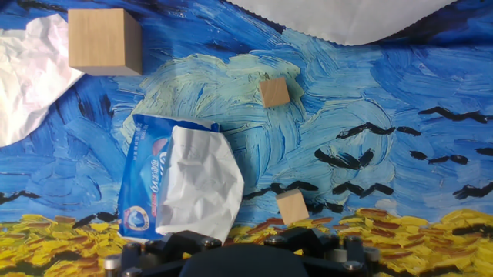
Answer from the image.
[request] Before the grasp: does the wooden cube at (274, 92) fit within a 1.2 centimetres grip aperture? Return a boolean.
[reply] false
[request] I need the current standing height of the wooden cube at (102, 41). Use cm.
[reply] 5.7 centimetres
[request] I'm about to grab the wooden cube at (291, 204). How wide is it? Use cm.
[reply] 2.9 centimetres
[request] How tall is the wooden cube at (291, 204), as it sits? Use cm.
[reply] 3.0 centimetres
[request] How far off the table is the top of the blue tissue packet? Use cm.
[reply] 5.3 centimetres
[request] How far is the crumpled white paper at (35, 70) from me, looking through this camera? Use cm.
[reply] 41.2 centimetres
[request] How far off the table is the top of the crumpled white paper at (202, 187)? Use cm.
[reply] 5.4 centimetres
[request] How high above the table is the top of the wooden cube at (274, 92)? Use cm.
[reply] 2.9 centimetres
